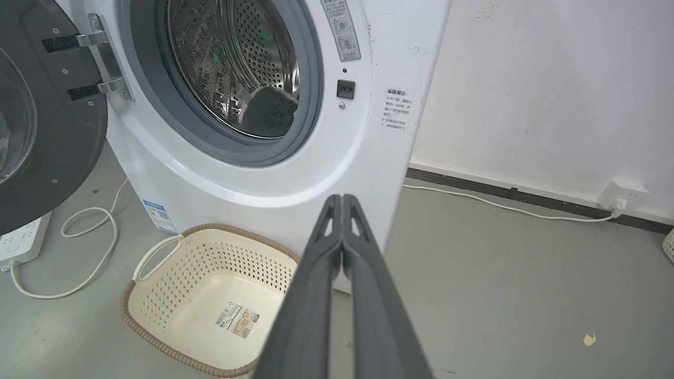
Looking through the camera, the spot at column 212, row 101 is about 0.53 meters away.
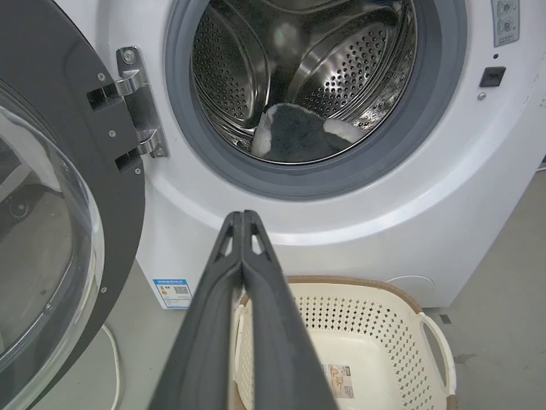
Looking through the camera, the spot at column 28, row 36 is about 0.19 meters away.
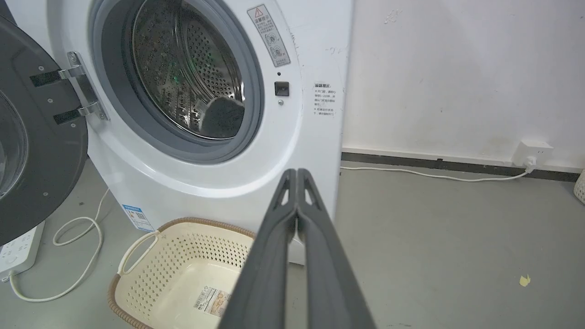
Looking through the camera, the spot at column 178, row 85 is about 0.54 meters away.
